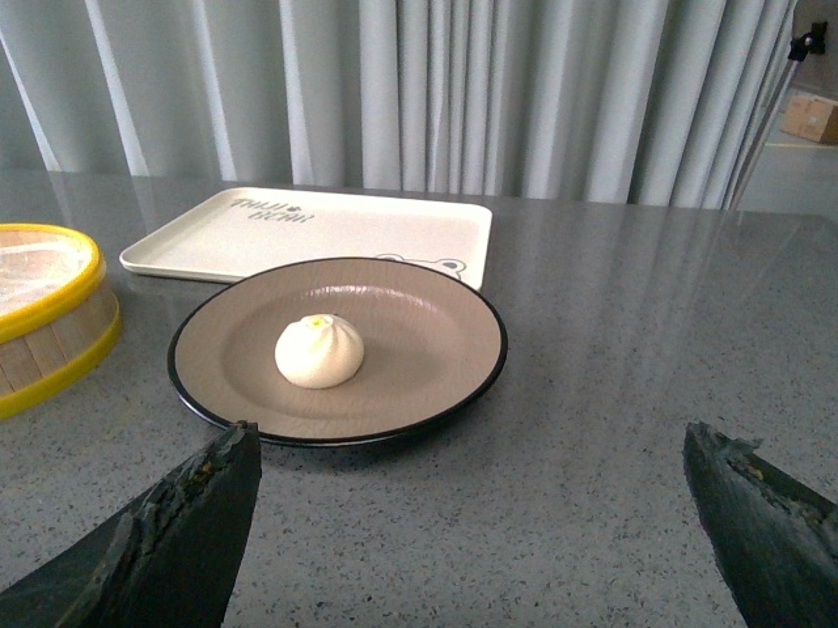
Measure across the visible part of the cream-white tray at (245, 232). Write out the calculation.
Physical size ≈ 38.3 cm
Edges: (154, 232), (488, 241)
Size in pixels = √((488 − 154)² + (241 − 232)²) = 334 px
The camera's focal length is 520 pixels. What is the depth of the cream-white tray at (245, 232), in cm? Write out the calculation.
Distance = focal length × physical size / size in pixels = 520 × 38.3 / 334 = 59.6 cm
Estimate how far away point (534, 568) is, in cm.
25.3
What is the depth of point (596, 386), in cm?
38.0
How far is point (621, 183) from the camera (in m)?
0.750
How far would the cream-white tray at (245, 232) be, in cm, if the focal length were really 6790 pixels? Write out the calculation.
Distance = focal length × physical size / size in pixels = 6790 × 38.3 / 334 = 778.6 cm
